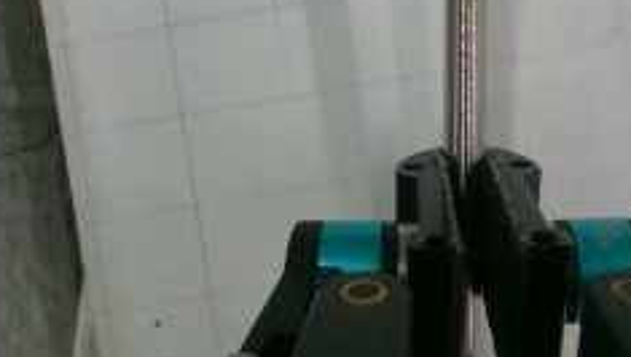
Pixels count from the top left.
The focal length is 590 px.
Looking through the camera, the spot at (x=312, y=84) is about 5.0 in away.
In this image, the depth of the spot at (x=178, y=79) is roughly 5.2 in.
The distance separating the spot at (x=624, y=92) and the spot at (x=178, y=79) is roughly 3.7 in.
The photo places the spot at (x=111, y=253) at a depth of 5.3 in.
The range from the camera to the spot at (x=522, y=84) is 4.6 in.
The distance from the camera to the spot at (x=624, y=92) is 4.5 in.
